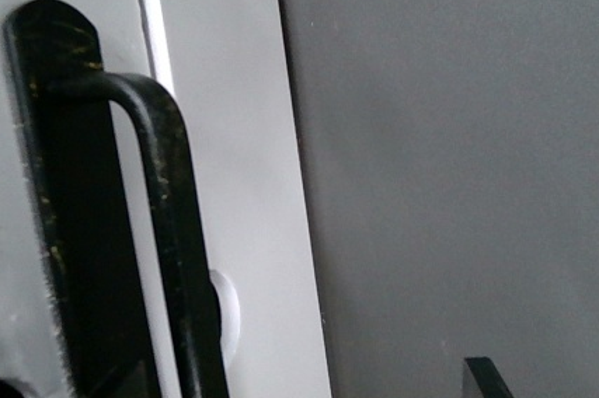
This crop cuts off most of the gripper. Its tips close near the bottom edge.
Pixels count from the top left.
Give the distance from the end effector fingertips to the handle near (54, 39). Estimated at 0.123 m.
